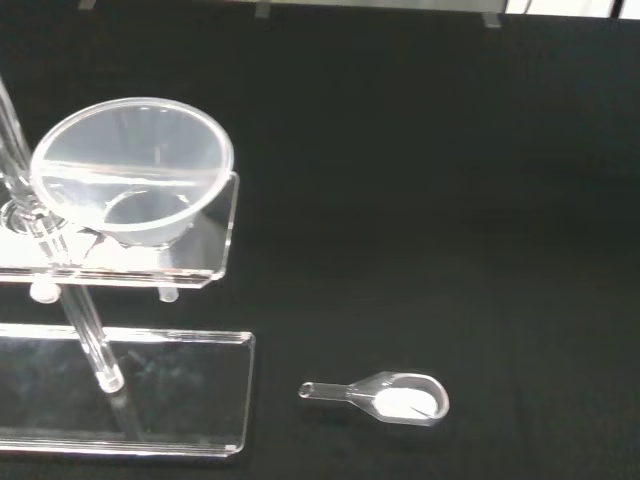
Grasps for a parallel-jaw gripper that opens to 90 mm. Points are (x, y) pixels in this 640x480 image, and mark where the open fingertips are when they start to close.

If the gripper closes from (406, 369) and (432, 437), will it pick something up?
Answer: Yes

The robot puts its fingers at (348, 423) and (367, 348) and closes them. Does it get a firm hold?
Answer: No

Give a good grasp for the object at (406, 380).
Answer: [[391, 420], [403, 367]]

